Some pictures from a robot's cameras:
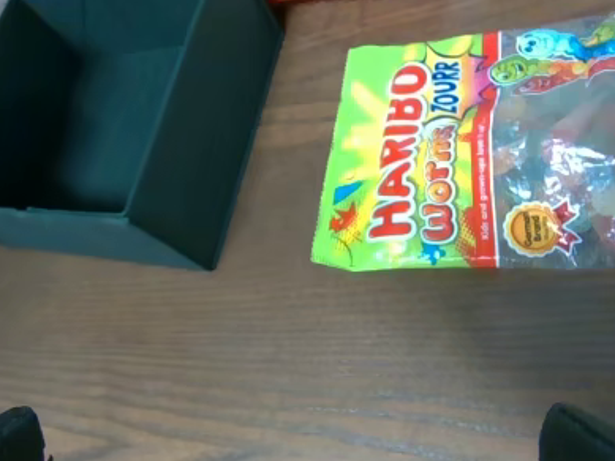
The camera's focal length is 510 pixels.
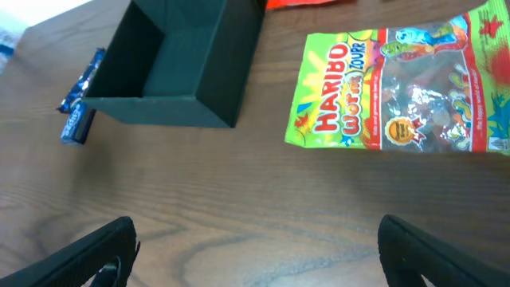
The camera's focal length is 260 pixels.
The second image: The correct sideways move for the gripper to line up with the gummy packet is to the right.
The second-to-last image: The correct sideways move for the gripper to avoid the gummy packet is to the left.
